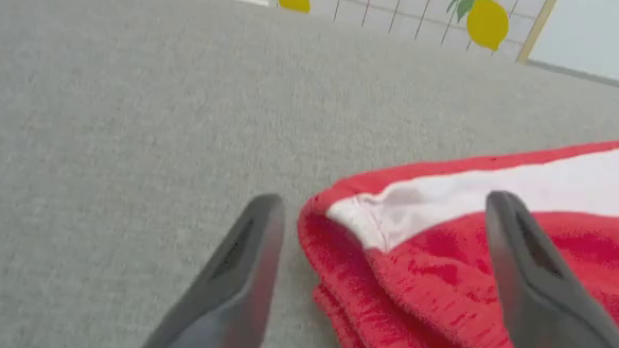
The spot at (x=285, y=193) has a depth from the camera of two hundred twenty-two millimetres.
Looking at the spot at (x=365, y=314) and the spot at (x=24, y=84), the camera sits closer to the spot at (x=365, y=314).
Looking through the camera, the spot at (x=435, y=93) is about three hundred sixteen millimetres away.
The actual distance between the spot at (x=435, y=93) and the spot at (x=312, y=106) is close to eighty-seven millimetres.
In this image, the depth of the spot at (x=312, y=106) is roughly two hundred seventy-six millimetres.
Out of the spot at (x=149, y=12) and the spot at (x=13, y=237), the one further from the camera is the spot at (x=149, y=12).
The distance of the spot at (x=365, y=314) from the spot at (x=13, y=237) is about one hundred twenty-three millimetres.
